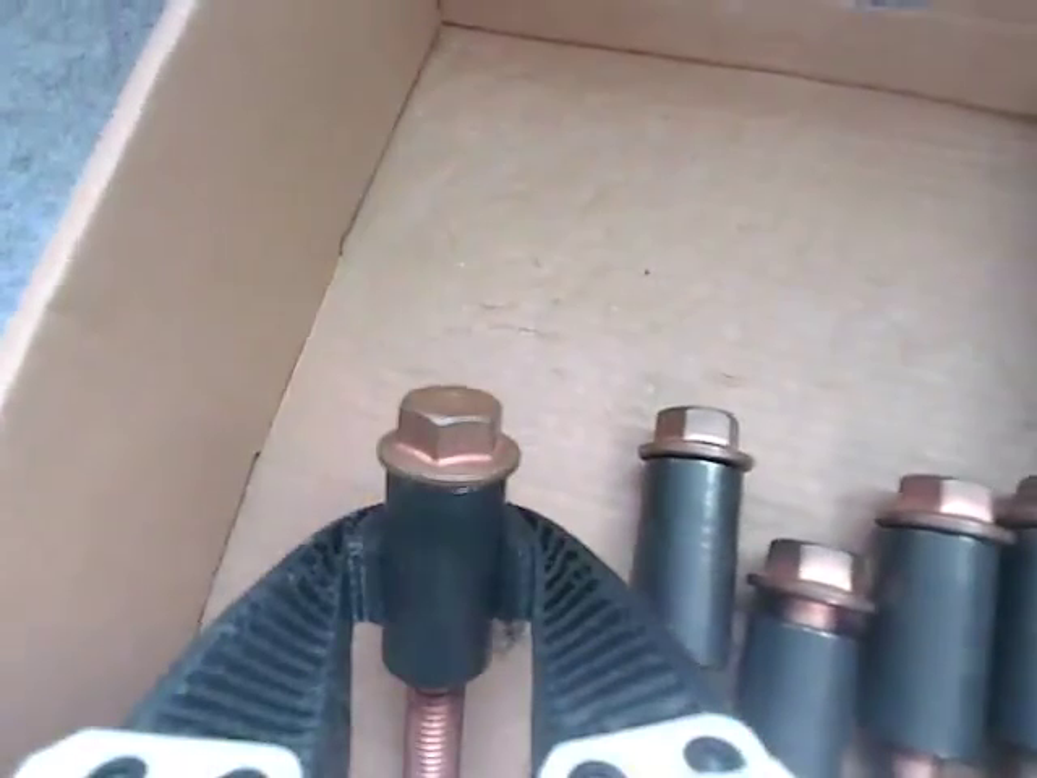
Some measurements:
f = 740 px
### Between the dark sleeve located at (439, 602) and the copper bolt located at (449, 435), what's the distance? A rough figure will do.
26 mm.

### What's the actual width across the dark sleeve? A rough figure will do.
19 mm.

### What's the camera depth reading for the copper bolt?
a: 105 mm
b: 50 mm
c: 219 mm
a: 105 mm

